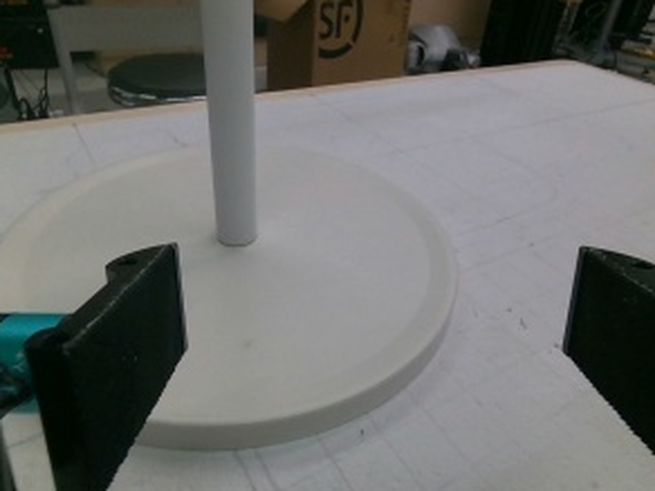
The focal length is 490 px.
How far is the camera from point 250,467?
0.155m

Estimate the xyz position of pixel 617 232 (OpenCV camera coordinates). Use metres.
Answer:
(0.175, -0.008, 0.292)

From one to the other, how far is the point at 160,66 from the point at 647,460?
1.248m

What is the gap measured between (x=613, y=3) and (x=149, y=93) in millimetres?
2974

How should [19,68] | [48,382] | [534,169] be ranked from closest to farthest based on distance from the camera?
[48,382]
[534,169]
[19,68]

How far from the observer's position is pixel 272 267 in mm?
222

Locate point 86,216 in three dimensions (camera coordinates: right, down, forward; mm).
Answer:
(-122, -15, 245)

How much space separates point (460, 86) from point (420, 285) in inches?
13.95

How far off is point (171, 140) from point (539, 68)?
46.7cm

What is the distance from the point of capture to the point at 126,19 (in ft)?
5.813

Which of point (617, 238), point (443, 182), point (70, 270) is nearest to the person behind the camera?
point (70, 270)

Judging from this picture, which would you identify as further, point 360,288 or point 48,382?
point 360,288

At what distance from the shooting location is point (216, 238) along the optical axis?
0.779ft

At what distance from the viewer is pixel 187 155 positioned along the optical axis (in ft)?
1.005

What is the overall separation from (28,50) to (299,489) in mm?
2704

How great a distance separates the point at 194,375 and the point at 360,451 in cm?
6.3

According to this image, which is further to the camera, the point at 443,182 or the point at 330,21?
the point at 330,21

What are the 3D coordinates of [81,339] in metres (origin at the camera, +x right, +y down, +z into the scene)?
(-0.033, 0.013, 0.065)

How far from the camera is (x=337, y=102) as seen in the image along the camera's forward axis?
1.444 feet

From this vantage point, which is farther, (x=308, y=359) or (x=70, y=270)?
(x=70, y=270)

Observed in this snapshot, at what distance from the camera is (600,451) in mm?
169

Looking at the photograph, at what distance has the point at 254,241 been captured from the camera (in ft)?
0.779

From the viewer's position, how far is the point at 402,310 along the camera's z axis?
0.206m
